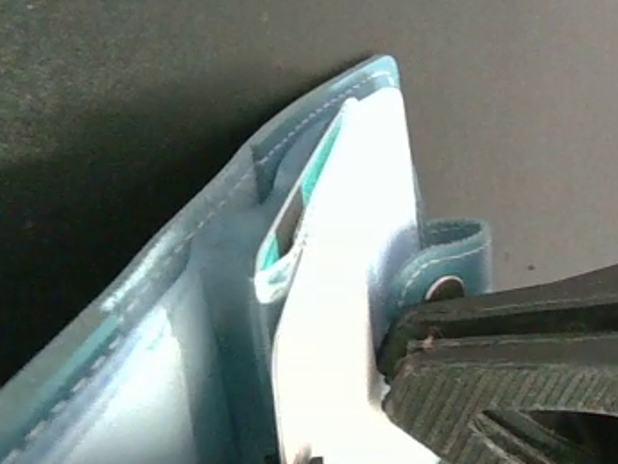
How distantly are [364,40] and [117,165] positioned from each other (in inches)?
2.67

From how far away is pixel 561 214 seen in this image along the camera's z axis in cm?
27.9

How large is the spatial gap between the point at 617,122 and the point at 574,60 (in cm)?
9.5

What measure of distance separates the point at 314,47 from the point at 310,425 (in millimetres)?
65

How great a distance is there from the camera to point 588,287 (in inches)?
5.48

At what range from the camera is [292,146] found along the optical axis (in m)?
0.11

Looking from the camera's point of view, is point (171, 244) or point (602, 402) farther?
point (602, 402)

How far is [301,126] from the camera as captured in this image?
116 millimetres

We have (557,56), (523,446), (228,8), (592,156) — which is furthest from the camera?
(592,156)

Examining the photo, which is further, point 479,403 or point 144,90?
point 479,403

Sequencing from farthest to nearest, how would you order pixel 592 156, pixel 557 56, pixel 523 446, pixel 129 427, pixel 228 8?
pixel 592 156, pixel 557 56, pixel 523 446, pixel 228 8, pixel 129 427

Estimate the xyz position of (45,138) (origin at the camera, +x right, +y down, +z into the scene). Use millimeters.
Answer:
(-30, -11, 81)

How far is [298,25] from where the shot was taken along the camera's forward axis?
12.1 cm

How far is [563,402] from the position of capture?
12.0 cm

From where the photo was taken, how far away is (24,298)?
0.08 metres

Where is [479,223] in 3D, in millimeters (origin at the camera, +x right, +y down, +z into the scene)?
(37, -2, 155)

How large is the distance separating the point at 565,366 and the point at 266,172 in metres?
0.06

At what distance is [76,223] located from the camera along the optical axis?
0.280 feet

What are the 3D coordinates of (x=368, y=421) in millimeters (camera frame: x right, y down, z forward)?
(11, 34, 126)

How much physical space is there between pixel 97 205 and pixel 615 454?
4.69 inches

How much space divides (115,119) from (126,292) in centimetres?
2.2

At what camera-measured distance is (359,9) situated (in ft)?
0.45
